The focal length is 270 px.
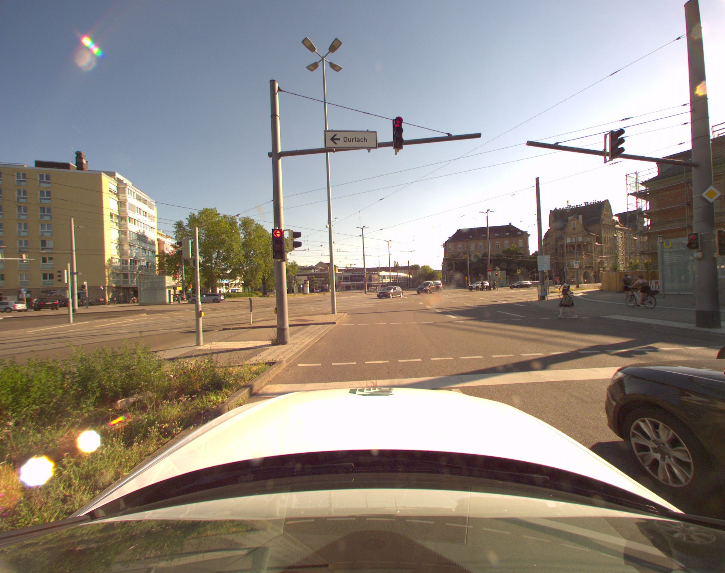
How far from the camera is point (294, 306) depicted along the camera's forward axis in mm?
24060

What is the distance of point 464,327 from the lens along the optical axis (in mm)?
10103

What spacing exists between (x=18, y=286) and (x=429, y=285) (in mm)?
65788

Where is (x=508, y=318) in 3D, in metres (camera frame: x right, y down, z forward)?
(6.48, 1.54, 12.50)

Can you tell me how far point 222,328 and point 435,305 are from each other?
1472 centimetres

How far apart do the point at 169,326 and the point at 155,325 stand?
1.39 meters

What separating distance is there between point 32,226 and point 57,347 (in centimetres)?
5841

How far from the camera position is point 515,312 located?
15150mm

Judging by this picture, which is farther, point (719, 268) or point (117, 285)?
point (117, 285)

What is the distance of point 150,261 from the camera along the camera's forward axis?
199ft

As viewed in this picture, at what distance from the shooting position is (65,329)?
13466mm

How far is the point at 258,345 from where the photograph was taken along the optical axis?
24.6 ft

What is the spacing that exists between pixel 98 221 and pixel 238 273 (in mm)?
24532

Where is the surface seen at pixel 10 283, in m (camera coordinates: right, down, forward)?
(-57.10, -0.23, 43.38)

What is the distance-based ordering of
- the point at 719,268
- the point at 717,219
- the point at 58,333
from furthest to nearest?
the point at 717,219 > the point at 719,268 > the point at 58,333

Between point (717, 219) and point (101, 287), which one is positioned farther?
point (101, 287)

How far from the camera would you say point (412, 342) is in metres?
7.57

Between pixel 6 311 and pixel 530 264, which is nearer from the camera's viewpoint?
pixel 6 311

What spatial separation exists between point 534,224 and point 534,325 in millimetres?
16891

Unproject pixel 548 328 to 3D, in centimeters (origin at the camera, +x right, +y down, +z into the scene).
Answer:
(632, 151, 949)

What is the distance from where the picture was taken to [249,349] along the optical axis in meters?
7.14

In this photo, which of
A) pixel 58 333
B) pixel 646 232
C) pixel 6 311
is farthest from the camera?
pixel 6 311

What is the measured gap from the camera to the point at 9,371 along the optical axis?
3135 mm
